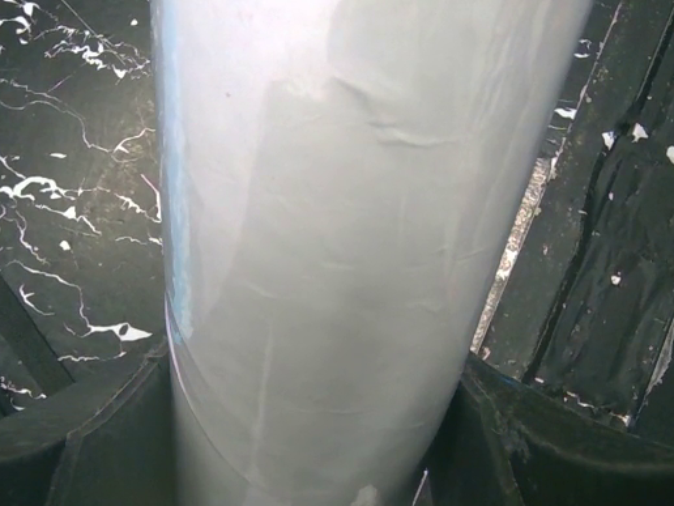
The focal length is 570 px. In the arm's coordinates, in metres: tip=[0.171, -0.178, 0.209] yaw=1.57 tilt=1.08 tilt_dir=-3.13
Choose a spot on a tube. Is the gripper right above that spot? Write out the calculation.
Tube: pixel (362, 62)
Going straight down, the gripper lands at: (303, 331)
Offset right in the image: about 0.010 m
Offset up in the image: about 0.023 m
Image right, in the arm's axes = (cos(yaw), sin(yaw)) = (cos(1.57), sin(1.57)) = (0.001, 1.000)
Image up, in the arm's axes = (-sin(yaw), cos(yaw)) = (-1.000, 0.001)
Move = offset right * image right + offset up * image up = 0.010 * (0.001, 1.000) + 0.023 * (-1.000, 0.001) = (-0.023, 0.010) m
Goal = tip + move = (0.171, -0.178) + (-0.023, 0.010) = (0.148, -0.168) m
Distance to move = sqrt((-0.023)^2 + 0.010^2) = 0.025 m
Lined up (within 0.02 m)? 0.025 >= 0.02, so no
